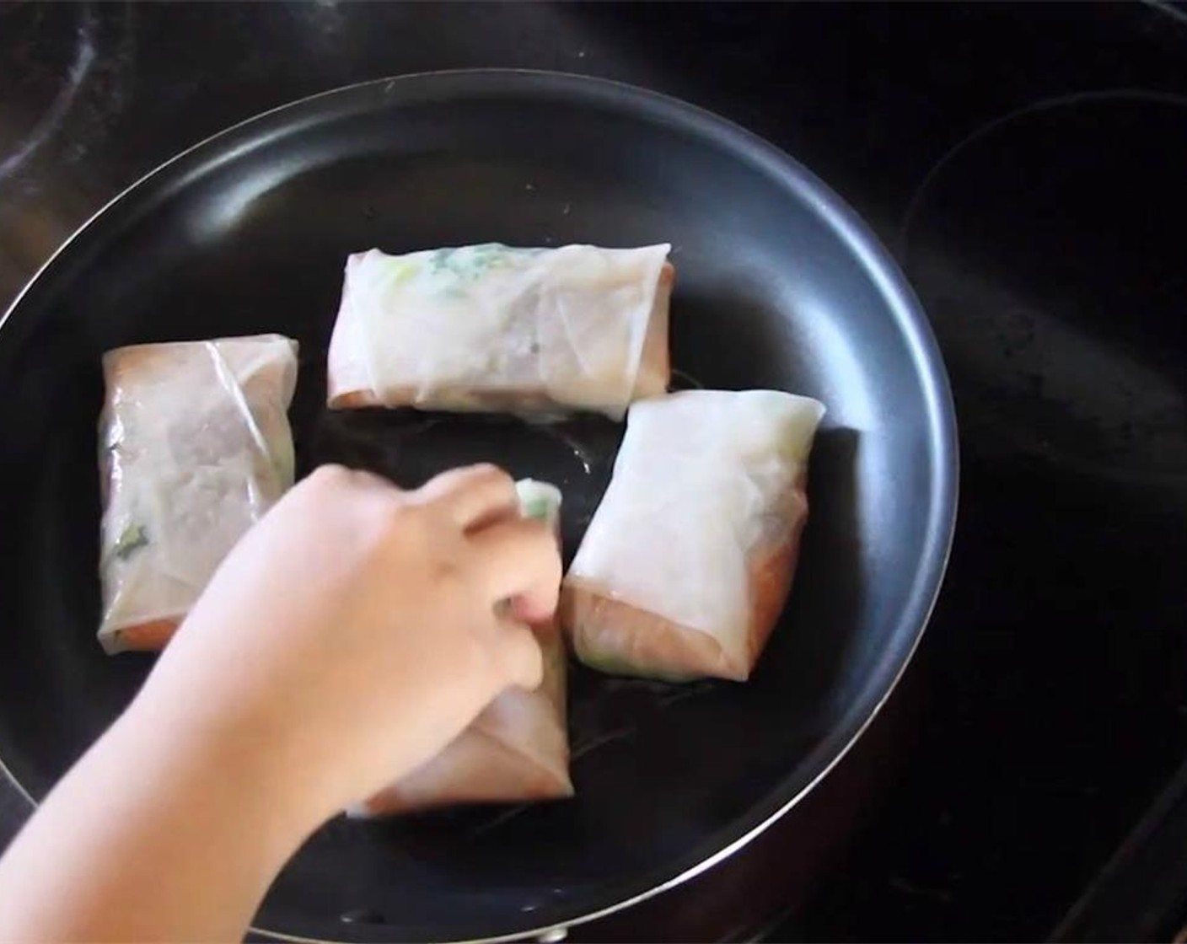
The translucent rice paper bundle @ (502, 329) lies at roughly 0.593 m from the camera.
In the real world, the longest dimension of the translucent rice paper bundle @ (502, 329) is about 0.096 m.
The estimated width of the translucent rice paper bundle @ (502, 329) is 0.047 m.
